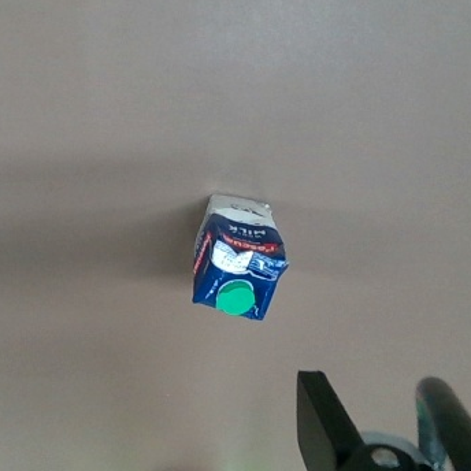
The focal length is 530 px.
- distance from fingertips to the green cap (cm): 33.4
